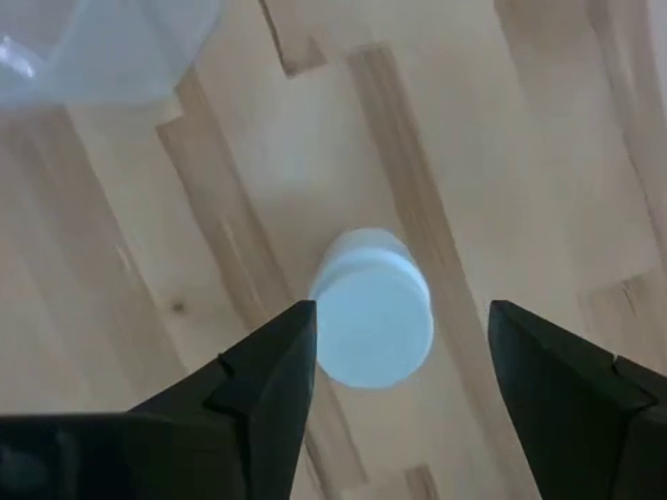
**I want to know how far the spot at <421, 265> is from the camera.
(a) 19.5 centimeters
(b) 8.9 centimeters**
a

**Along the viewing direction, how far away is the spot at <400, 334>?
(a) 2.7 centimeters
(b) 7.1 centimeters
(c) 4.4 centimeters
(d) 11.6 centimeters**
d

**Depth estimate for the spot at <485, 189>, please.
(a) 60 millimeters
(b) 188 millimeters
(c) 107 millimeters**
b

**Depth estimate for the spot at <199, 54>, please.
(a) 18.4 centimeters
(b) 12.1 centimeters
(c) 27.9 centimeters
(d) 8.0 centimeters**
a

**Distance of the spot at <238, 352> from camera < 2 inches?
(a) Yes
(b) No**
b

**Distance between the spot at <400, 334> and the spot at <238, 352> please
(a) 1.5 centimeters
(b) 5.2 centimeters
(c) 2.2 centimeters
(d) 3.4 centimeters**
b

